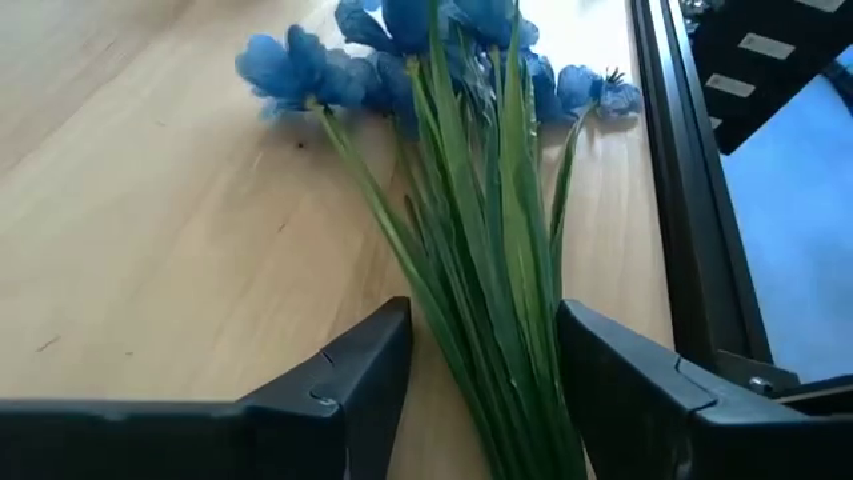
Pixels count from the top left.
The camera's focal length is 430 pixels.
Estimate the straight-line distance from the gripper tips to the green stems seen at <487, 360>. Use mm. That's about 15 mm.
